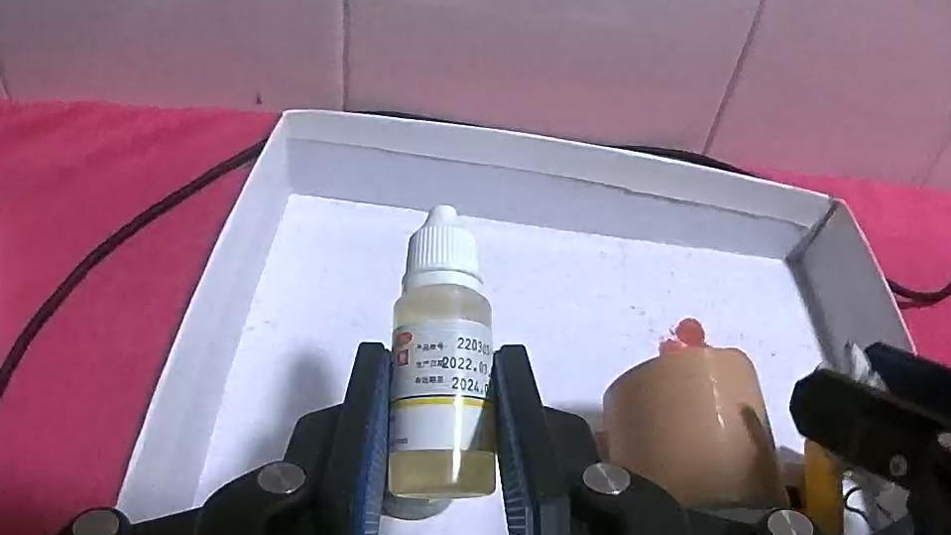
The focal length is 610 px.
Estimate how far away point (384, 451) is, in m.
0.101
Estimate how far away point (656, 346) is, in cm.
21.9
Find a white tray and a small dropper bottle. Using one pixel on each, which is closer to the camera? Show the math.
White tray: pixel (602, 248), depth ≈ 25.3 cm
Small dropper bottle: pixel (442, 347), depth ≈ 11.0 cm
Depths: 11.0 < 25.3
Answer: small dropper bottle
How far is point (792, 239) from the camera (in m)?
0.253
